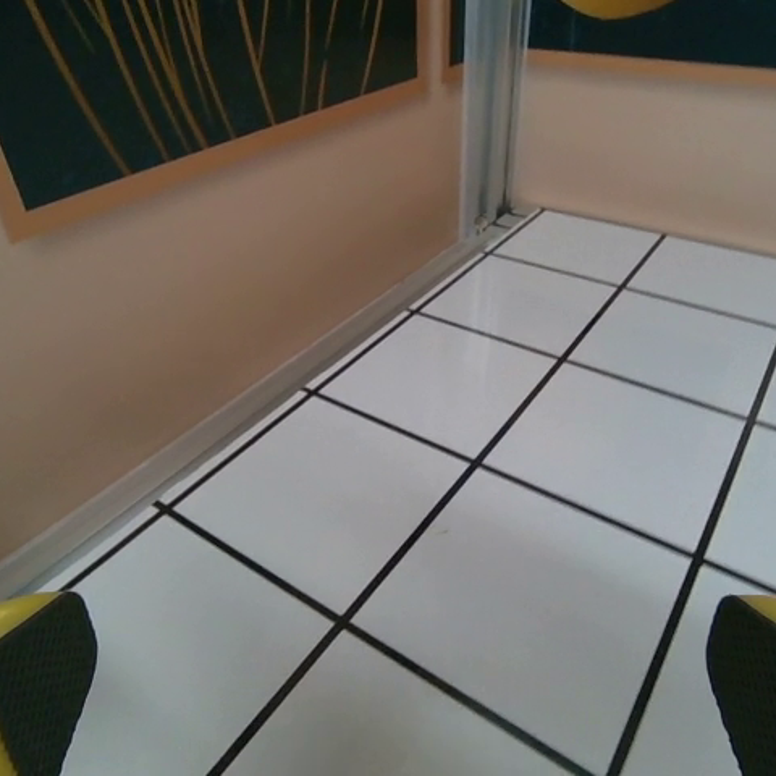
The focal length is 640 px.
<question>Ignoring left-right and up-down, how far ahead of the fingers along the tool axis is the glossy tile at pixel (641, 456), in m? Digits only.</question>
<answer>0.185</answer>
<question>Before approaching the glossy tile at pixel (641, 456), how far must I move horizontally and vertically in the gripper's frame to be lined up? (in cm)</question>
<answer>right: 11.4 and down: 8.7</answer>
